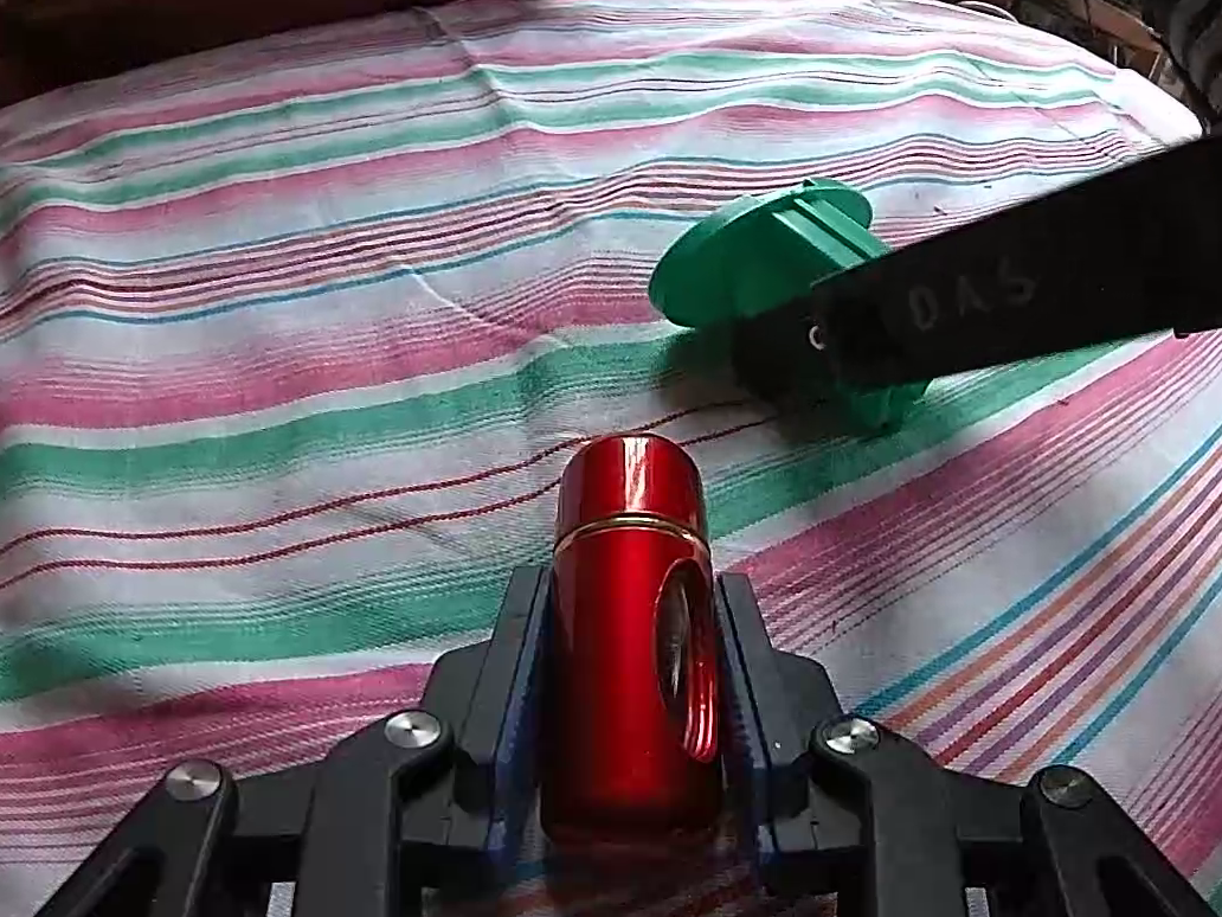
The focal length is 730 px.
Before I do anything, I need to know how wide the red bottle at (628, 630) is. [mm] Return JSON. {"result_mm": 24}
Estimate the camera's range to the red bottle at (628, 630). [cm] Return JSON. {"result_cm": 10.0}
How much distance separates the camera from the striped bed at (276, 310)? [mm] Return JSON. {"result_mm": 172}
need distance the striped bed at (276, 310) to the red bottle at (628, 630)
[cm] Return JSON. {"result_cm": 12.9}
